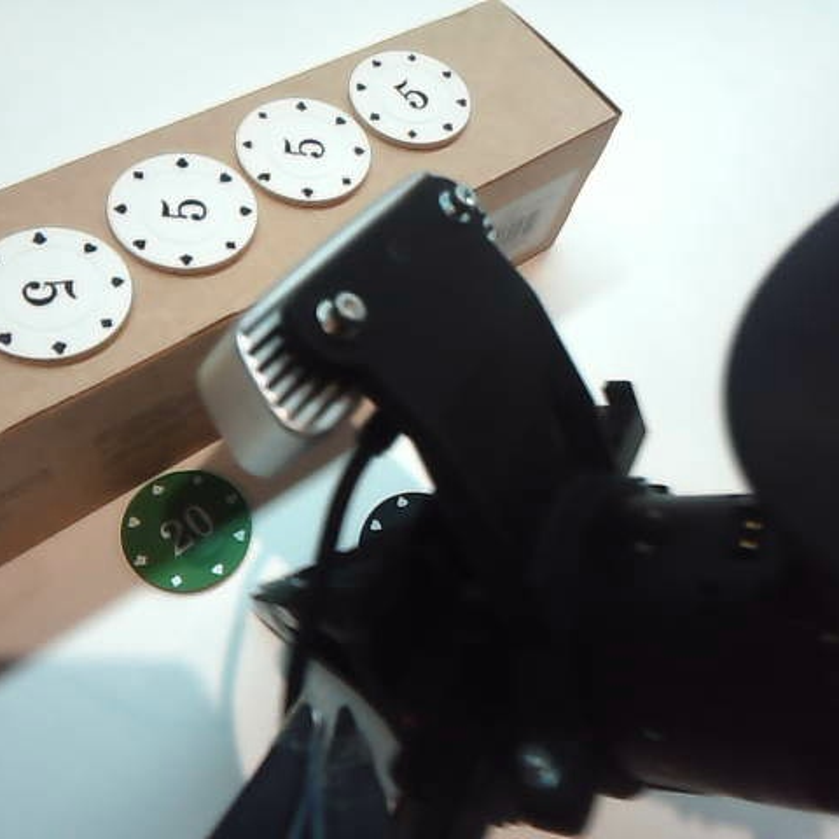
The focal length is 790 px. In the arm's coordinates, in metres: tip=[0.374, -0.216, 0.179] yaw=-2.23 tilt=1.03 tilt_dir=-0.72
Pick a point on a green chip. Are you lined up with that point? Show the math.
Green chip: at (186, 523)
Spot straight below the gripper: (297, 819)
Error right in the picture ≈ -0.041 m
Error up in the picture ≈ 0.079 m
Picture right, in the arm's axes = (cos(yaw), sin(yaw)) = (cos(-2.23), sin(-2.23)) = (-0.612, -0.790)
Picture up, in the arm's axes = (-sin(yaw), cos(yaw)) = (0.790, -0.612)
Move = error right · picture right + error up · picture up = -0.041 · (-0.612, -0.790) + 0.079 · (0.790, -0.612) = (0.088, -0.016) m
Goal = tip + move = (0.374, -0.216) + (0.088, -0.016) = (0.462, -0.232) m
Length of the move = √(0.088² + (-0.016)²) = 0.089 m
Lined up (within 0.02 m)? 0.089 ≥ 0.02, so no
